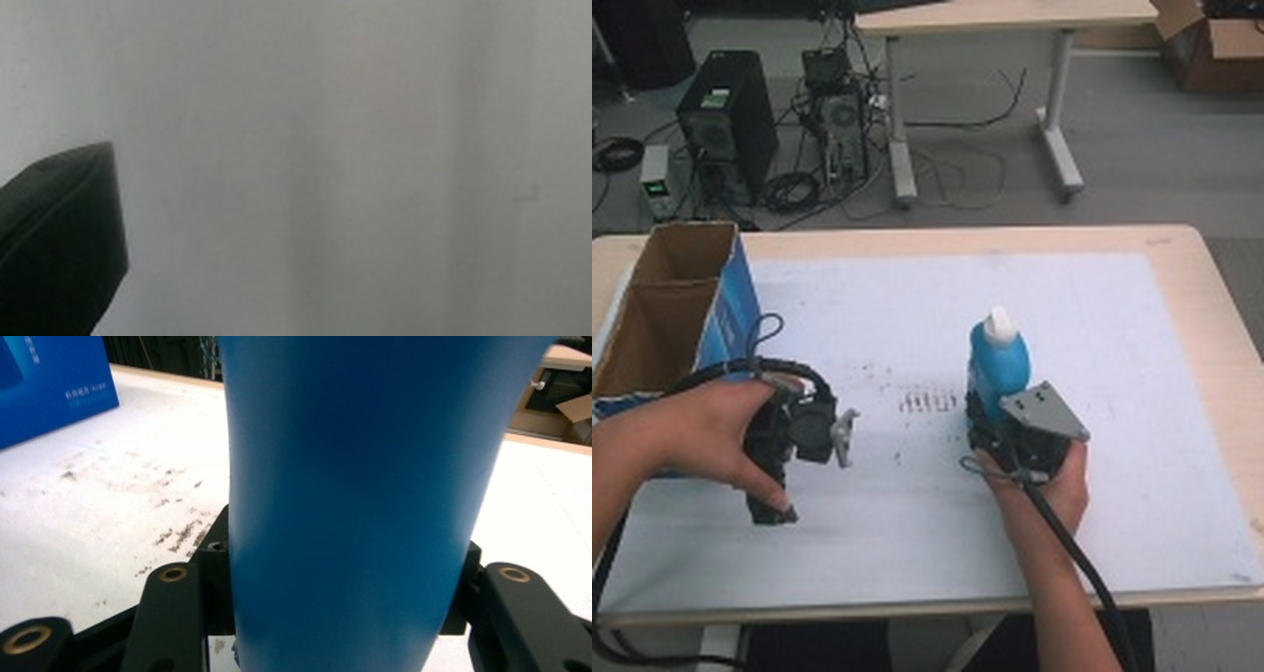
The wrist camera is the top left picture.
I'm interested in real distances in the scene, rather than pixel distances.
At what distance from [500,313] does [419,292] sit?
0.087 feet

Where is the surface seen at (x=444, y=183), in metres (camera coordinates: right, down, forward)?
(0.043, 0.004, 0.168)

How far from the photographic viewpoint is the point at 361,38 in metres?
0.156

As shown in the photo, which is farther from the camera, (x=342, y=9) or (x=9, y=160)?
(x=9, y=160)

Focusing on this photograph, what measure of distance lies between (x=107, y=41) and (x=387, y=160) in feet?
0.284

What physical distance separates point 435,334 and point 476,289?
0.020 meters

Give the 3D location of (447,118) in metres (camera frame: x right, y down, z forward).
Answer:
(0.043, -0.014, 0.161)

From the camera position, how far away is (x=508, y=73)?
0.155 metres

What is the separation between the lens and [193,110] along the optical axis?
0.552 feet

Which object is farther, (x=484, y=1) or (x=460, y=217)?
(x=460, y=217)

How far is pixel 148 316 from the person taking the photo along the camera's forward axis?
0.195 m

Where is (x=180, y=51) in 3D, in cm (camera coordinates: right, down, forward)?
(-3.2, -3.3, 16.3)

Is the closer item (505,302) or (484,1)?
(484,1)

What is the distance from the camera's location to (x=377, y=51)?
0.157 m

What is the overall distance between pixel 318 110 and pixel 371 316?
0.070m

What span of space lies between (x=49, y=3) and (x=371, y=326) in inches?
5.38

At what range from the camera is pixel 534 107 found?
15.8 centimetres

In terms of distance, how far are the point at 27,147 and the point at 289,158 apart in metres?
0.080

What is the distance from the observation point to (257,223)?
179 millimetres

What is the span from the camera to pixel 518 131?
0.161 m

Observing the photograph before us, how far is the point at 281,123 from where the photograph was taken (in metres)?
0.167
